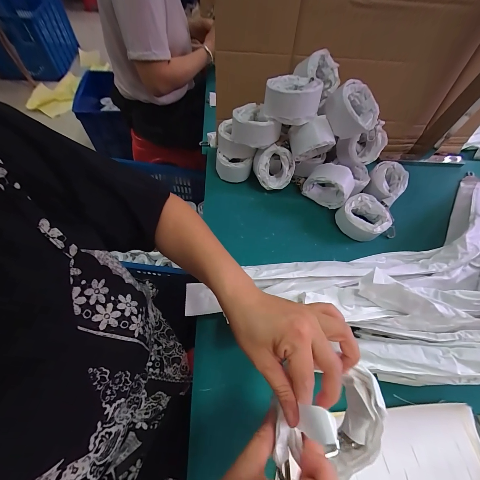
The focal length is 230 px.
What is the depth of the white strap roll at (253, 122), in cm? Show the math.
Opposite edges: (232, 125), (281, 125)
Real size: about 10.0 cm
Apparent size = 281 - 232 = 49 px
Depth = focal length * real size / apparent size = 230 * 10.0 / 49 = 46.9 cm
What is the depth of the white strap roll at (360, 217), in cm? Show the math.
Opposite edges: (348, 198), (383, 232)
Real size: about 10.7 cm
Apparent size = sqrt((383 - 348)^2 + (232 - 198)^2) = 49 px
Depth = focal length * real size / apparent size = 230 * 10.7 / 49 = 50.2 cm
